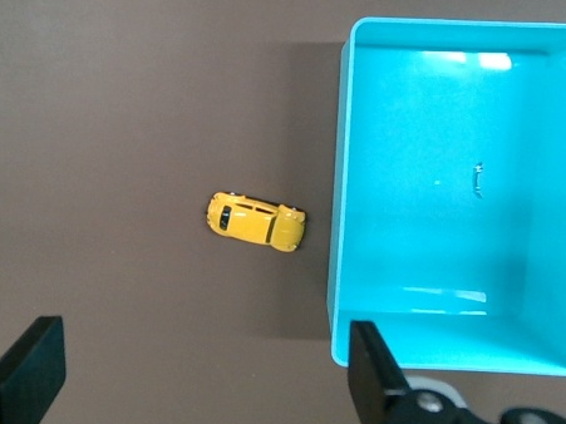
is the yellow beetle car too wide for a gripper opening of 3 centimetres?
yes
What displacement of the turquoise bin at 339,203, in camera-frame left/right, up/down and forward/back, would make it coincide with the yellow beetle car at 256,222? Answer in centimetres. Count right and down and forward as positive.
-7.5, +2.5, +5.7
